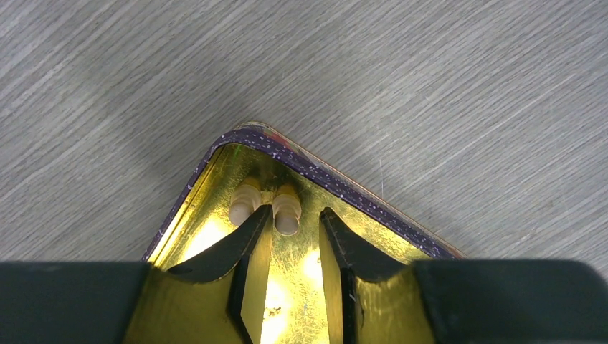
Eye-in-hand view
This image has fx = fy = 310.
Operator: Depth reading at pixel (581, 182)?
1. 110 millimeters 2. 179 millimeters 3. 478 millimeters 4. 293 millimeters
Robot: 2. 179 millimeters
Operator: Not the pixel distance, the real one: how far is pixel (558, 77) from pixel (581, 182)?
1. 139 millimeters 2. 95 millimeters 3. 44 millimeters 4. 64 millimeters
Robot: 4. 64 millimeters
Operator: For this image, determine the depth of pixel (291, 74).
1. 87 millimeters 2. 159 millimeters
Robot: 2. 159 millimeters
Operator: Pixel (424, 125) is how far from the camera?
1. 247 millimeters 2. 168 millimeters
Robot: 2. 168 millimeters
Operator: Which is closest to the camera between pixel (272, 304) and pixel (93, 136)?
1. pixel (93, 136) 2. pixel (272, 304)
Robot: 1. pixel (93, 136)
Operator: Give me the depth of pixel (558, 77).
1. 164 millimeters 2. 34 millimeters 3. 75 millimeters
Robot: 1. 164 millimeters
Operator: Straight-line distance, pixel (93, 136) to pixel (424, 125)?
1. 177 millimeters 2. 810 millimeters 3. 378 millimeters 4. 1735 millimeters
Robot: 1. 177 millimeters
